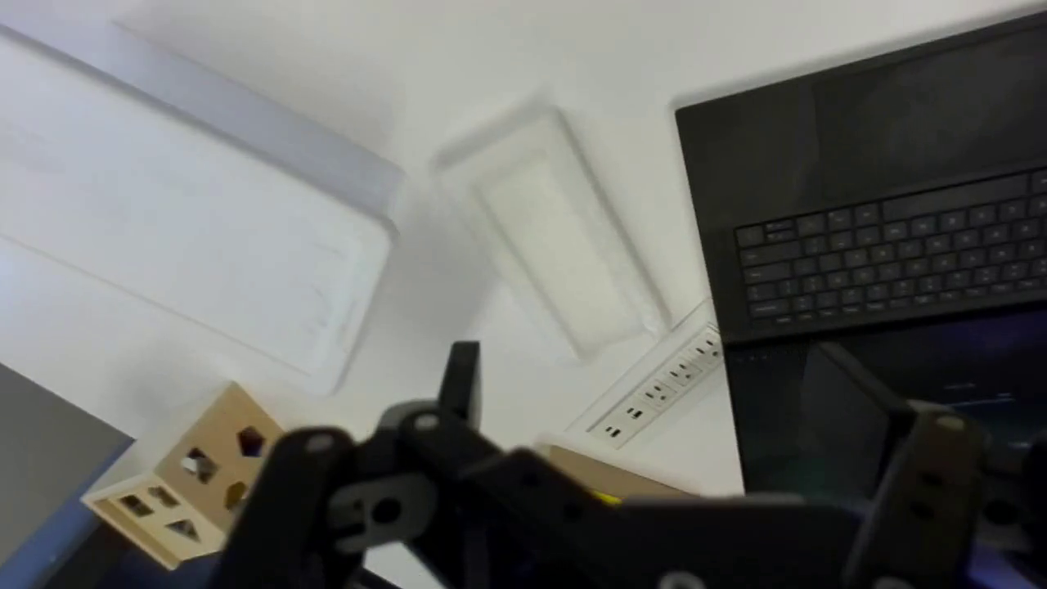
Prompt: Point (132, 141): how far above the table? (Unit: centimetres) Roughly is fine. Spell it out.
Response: Thirteen centimetres

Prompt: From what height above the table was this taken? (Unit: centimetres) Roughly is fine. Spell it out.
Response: Forty-seven centimetres

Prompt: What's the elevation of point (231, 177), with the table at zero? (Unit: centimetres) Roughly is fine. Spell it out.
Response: Thirteen centimetres

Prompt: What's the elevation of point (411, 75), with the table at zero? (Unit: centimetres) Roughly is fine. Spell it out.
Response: Zero centimetres

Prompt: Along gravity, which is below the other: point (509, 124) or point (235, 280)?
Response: Point (509, 124)

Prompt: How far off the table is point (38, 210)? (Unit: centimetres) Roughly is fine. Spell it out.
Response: Thirteen centimetres

